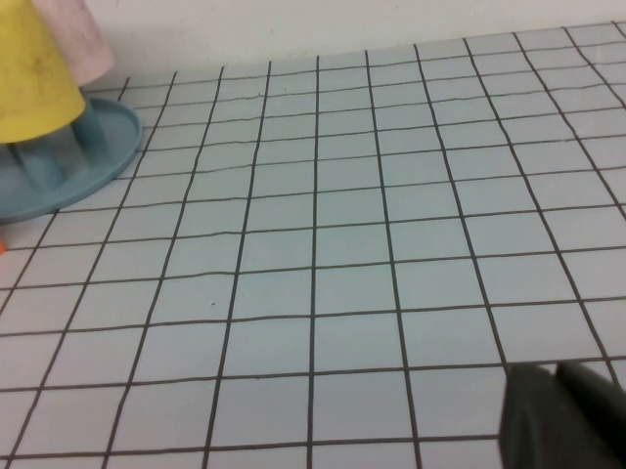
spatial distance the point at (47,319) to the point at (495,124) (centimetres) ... 33.4
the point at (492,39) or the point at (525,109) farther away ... point at (492,39)
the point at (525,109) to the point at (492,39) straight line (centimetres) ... 12.8
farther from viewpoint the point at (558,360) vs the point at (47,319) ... point at (47,319)
